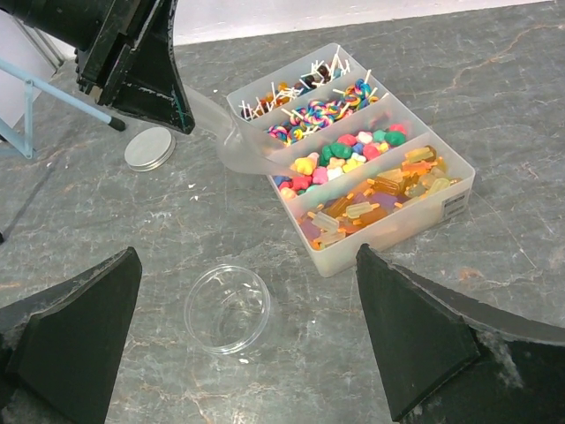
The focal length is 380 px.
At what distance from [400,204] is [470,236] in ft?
0.241

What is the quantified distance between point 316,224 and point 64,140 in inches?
20.90

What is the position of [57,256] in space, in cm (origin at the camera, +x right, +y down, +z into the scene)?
(-31.8, 6.3, 51.4)

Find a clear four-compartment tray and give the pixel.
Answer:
[391, 231]

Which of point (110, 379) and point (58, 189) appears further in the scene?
point (58, 189)

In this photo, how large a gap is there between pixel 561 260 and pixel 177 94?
14.45 inches

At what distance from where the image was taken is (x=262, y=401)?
1.144ft

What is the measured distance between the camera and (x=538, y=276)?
358mm

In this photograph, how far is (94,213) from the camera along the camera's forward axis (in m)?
0.546

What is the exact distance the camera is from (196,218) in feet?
1.613

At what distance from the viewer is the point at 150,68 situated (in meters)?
0.274

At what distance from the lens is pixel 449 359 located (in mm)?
83

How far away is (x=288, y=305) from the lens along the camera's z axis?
0.396 meters

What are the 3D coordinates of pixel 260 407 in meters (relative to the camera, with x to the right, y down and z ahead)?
(-0.020, 0.179, 0.346)

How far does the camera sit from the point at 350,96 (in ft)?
1.619

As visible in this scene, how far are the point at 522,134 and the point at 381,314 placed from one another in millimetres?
417

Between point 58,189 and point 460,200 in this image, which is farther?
point 58,189

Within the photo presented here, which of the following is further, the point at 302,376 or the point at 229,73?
the point at 229,73
